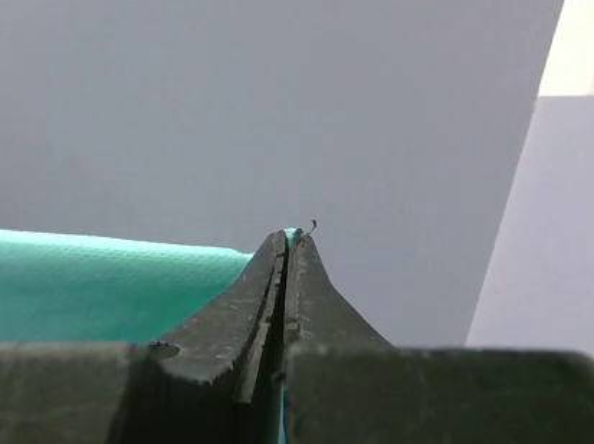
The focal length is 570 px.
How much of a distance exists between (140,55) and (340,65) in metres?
0.300

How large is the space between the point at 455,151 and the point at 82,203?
58.3 cm

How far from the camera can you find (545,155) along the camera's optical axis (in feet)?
2.743

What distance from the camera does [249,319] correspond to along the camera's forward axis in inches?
3.55

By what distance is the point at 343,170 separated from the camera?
0.871m

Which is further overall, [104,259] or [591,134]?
[591,134]

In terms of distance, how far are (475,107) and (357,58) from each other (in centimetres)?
19.6

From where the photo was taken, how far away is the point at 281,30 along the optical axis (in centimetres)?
82.5

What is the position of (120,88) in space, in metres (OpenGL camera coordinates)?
(-0.266, 0.202, -0.843)

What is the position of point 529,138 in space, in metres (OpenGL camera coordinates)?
(0.369, 0.132, -0.876)

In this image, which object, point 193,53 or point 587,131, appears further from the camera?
point 193,53

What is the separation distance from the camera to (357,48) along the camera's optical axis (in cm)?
83.0

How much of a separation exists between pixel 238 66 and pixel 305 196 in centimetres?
22.2

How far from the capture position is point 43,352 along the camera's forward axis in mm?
35

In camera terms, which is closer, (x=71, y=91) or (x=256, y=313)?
(x=256, y=313)

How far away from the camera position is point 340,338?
0.268ft

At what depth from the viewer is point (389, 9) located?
2.683ft

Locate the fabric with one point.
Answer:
(13,273)
